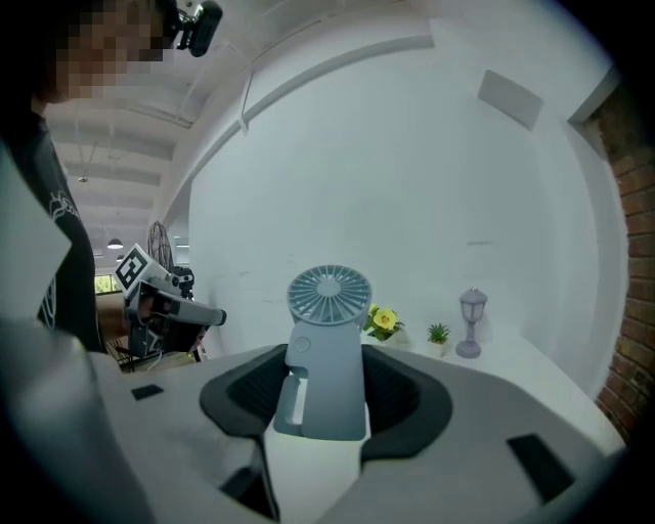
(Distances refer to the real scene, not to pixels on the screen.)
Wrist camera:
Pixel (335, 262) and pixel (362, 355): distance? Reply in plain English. distance from pixel (335, 262) to pixel (362, 355) is roughly 46.0 centimeters
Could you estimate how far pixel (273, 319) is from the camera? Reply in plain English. Relative to the camera, pixel (273, 319) sits at a depth of 70.1 centimeters.
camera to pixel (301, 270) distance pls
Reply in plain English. The camera is separated from pixel (301, 270) by 61.4 centimeters.
